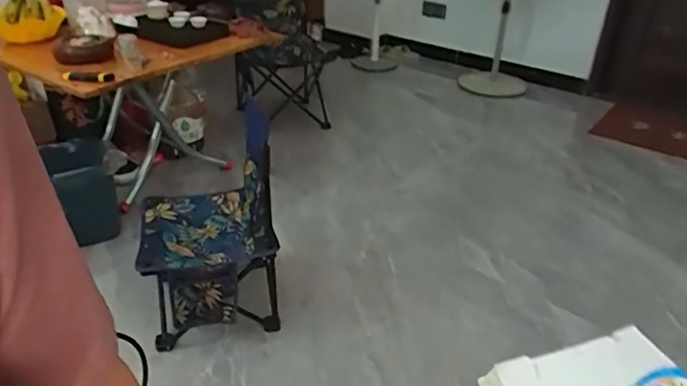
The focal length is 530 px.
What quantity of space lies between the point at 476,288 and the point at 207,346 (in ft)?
2.564

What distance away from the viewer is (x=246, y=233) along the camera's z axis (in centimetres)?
137.7

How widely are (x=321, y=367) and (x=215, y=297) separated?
306 mm

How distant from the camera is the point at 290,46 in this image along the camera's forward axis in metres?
2.775

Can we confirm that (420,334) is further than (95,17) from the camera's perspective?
No

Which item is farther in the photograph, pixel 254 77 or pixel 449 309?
pixel 254 77

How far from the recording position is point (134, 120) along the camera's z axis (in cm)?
230.5

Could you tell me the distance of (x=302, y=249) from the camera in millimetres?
1804

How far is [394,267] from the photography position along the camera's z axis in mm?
1715

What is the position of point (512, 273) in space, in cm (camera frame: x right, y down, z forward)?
(53.2, 25.4, 168.6)

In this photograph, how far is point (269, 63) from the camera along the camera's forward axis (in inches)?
100.96

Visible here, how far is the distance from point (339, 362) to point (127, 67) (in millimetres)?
1022

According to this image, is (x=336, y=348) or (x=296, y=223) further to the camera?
(x=296, y=223)

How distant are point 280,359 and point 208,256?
30.5cm

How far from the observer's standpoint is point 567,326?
1.498 m

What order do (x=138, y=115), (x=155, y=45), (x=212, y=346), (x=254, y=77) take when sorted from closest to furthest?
(x=212, y=346), (x=155, y=45), (x=138, y=115), (x=254, y=77)

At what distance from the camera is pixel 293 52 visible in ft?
9.189

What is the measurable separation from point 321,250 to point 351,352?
17.61 inches

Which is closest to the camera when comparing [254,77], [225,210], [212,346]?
[212,346]

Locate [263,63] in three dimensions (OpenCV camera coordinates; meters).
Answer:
(-0.395, -0.644, 2.650)

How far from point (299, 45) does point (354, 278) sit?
149.9cm

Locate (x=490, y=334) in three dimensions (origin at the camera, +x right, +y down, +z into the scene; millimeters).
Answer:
(417, 402, 1521)

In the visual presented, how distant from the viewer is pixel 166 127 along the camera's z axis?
1983mm
